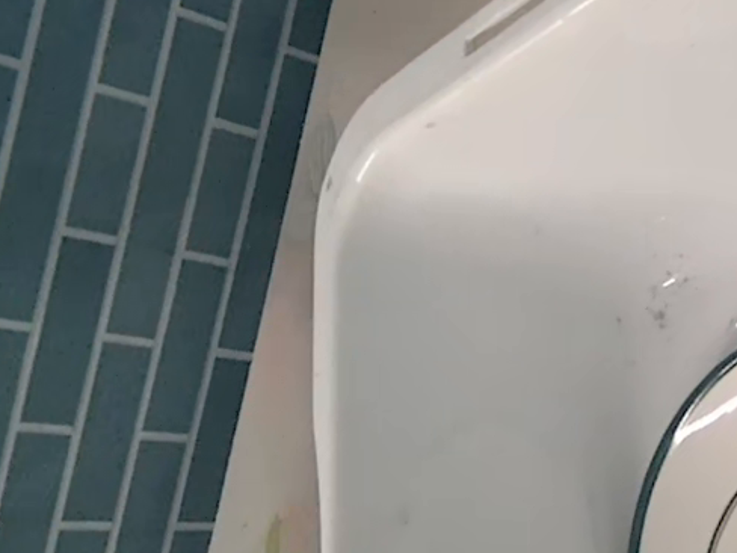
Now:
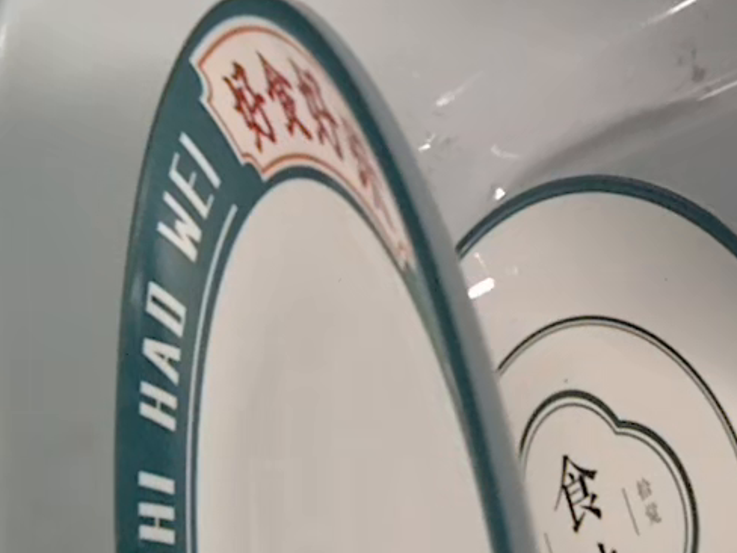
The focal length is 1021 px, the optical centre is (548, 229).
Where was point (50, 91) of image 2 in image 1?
[396, 219]
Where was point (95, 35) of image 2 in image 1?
[443, 177]
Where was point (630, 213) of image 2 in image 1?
out of view
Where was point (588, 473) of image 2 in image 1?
out of view
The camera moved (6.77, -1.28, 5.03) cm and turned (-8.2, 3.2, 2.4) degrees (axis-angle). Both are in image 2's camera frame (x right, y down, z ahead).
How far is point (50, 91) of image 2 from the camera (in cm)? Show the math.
Match in image 1: (396, 219)
Lens distortion: small, but non-square pixels can throw off triangulation
Depth by eye ≈ 28.2 cm
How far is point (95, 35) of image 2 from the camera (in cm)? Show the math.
Match in image 1: (443, 177)
Lens distortion: small, but non-square pixels can throw off triangulation
Depth by eye ≈ 27.5 cm
